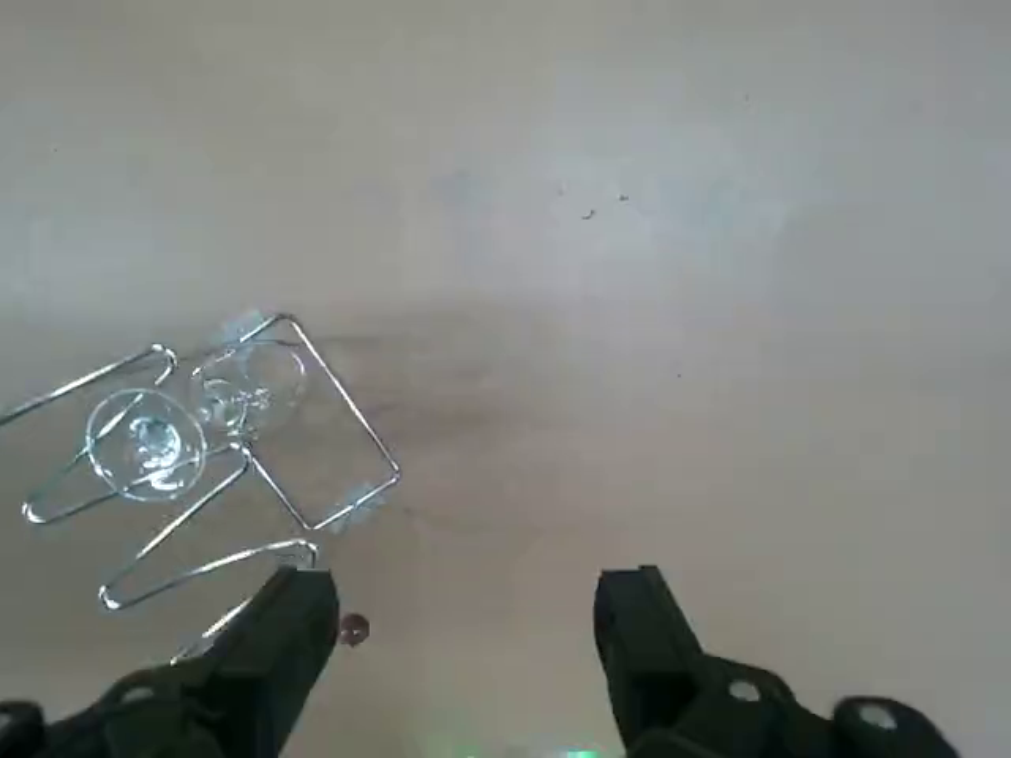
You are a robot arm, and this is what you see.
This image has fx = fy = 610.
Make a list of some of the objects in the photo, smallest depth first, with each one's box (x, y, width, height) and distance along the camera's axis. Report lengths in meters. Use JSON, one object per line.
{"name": "clear glass cup", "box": [190, 341, 116, 98], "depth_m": 0.598}
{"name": "metal wire rack", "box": [0, 313, 401, 349], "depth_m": 0.636}

